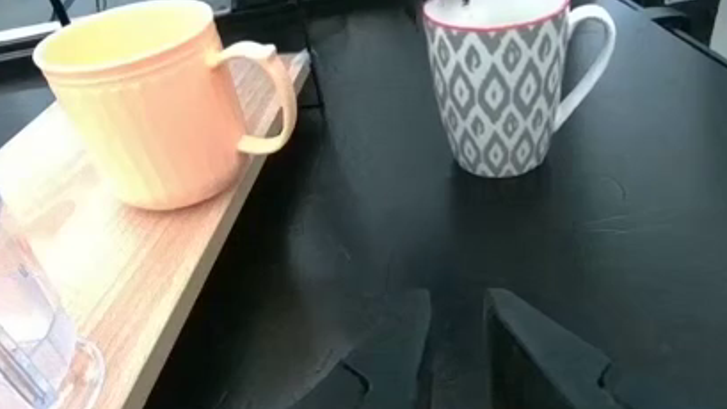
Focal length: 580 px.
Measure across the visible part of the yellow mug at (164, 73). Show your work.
Actual size: about 10.5 cm
Edge pixels: (122, 6), (231, 178)
Apparent size = sqrt((231 - 122)^2 + (178 - 6)^2) = 204 px
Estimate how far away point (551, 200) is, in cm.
35.4
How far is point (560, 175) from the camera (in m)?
0.373
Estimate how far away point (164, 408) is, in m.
0.268
